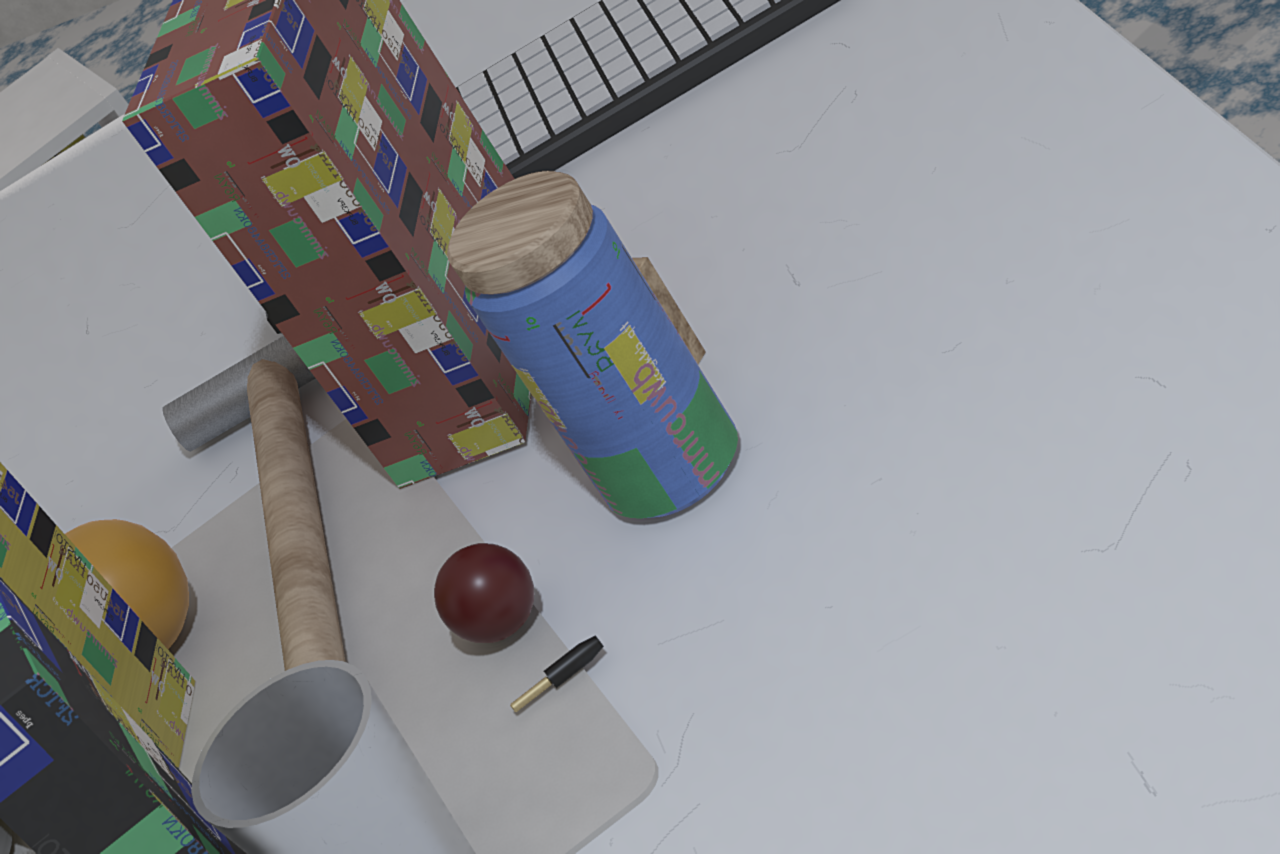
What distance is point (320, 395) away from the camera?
3.640ft

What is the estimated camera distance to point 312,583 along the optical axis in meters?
0.943

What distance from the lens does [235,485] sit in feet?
3.558

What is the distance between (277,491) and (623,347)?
22.9cm

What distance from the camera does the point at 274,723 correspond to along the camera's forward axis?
0.772 metres

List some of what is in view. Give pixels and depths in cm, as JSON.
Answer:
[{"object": "plug", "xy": [562, 670], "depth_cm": 84.6}, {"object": "jar", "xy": [593, 345], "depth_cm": 84.4}]

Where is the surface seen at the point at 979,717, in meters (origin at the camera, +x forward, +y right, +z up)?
(0.740, 0.113, -0.097)

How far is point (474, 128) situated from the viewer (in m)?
1.058

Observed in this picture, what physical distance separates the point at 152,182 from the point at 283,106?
0.560 meters

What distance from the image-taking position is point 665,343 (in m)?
0.866

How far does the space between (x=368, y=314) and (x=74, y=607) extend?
0.171 m

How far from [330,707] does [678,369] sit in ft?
0.652

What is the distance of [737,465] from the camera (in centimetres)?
90.4

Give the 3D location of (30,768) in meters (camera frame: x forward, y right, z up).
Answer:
(0.694, -0.191, -0.107)

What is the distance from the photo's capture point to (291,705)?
2.532 feet

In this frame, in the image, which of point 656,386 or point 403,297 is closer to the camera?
point 656,386

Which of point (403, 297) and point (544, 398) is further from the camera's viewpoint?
point (403, 297)

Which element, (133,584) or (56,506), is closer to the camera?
(133,584)
